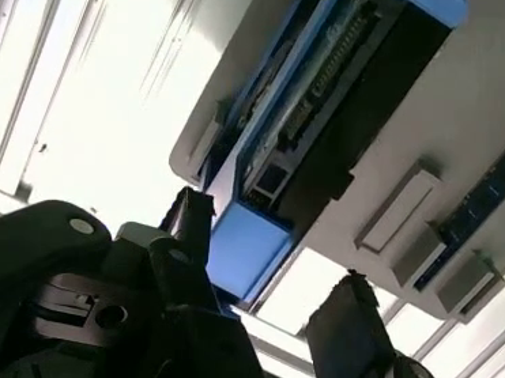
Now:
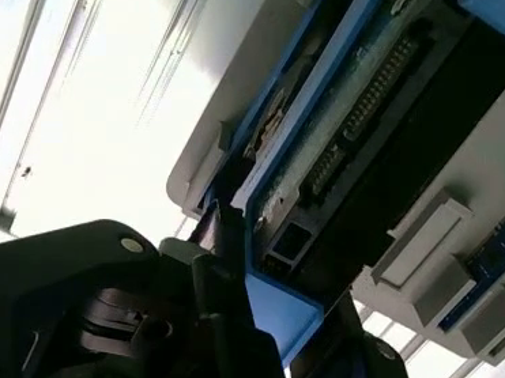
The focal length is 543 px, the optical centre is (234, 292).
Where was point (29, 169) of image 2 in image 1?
[45, 145]
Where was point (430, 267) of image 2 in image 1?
[406, 233]
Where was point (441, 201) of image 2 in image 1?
[414, 173]
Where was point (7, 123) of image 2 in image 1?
[26, 103]
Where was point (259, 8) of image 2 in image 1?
[251, 0]
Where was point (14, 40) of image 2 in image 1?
[34, 28]
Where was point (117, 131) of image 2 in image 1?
[125, 110]
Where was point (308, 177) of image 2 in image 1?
[284, 126]
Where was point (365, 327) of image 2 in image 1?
hidden
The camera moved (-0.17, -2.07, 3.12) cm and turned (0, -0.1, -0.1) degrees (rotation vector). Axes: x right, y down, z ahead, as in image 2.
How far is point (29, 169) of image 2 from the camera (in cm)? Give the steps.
Same point in image 1: (45, 145)
Lens distortion: small
Without the rotation = (45, 145) rotated by (0, 0.1, 0.1) degrees = (46, 145)
Parallax in y = 145 - 169 = -24 px
Pixels from centre = 145 - 292 = -147 px
Depth = (focal length · move down - pixels from centre · move ahead) / parallax = (543 · (-2.07) - (-147) · 3.12) / (-24) = (-1124.01 - (-458.64)) / (-24) = -665.37 / (-24) = 27.7 cm
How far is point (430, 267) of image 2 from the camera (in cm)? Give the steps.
Same point in image 1: (406, 233)
Lens distortion: small
Without the rotation = (406, 233) rotated by (0, 0.1, 0.1) degrees = (407, 233)
Parallax in y = 233 - 267 = -34 px
Pixels from centre = 233 - 292 = -59 px
Depth = (focal length · move down - pixels from centre · move ahead) / parallax = (543 · (-2.07) - (-59) · 3.12) / (-34) = (-1124.01 - (-184.08)) / (-34) = -939.93 / (-34) = 27.6 cm
